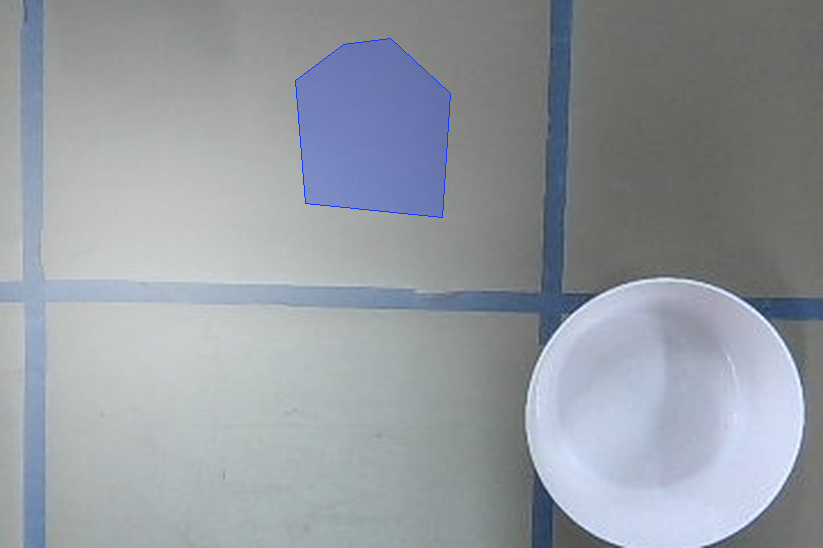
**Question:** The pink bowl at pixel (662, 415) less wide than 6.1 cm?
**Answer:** no

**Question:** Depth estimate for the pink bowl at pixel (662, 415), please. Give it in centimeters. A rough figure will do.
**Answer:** 50 cm

